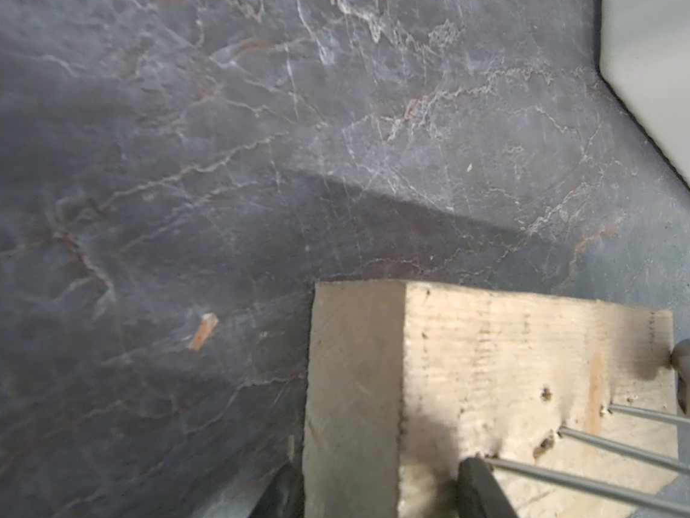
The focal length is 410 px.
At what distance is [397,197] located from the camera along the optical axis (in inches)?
5.60

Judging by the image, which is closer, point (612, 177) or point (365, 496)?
point (365, 496)

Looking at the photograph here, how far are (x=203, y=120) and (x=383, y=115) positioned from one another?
0.204 ft

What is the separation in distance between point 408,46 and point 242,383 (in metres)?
0.123

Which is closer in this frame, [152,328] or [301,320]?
[152,328]

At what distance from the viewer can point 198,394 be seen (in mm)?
100

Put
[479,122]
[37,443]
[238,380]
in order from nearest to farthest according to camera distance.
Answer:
[37,443] → [238,380] → [479,122]

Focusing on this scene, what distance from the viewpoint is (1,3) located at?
0.083 metres

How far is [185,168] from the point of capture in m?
0.101

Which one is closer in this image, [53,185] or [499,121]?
[53,185]

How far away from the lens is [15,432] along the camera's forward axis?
81mm

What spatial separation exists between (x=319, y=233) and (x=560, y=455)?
0.101 metres

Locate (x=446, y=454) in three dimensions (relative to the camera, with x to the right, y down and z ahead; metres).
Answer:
(0.024, 0.042, 0.093)

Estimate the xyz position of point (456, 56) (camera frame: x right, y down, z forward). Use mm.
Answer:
(48, -79, 167)

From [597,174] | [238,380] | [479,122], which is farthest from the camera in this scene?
[597,174]

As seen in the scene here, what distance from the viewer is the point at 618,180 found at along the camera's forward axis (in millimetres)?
268

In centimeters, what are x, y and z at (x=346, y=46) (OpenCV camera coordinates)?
(0.1, -6.5, 13.2)

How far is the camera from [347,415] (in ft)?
0.328

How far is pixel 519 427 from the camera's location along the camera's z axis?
0.112 meters

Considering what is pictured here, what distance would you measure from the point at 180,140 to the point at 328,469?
0.275ft

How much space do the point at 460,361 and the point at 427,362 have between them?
0.48 inches

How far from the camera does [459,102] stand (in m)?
0.166

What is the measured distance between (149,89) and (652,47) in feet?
0.887
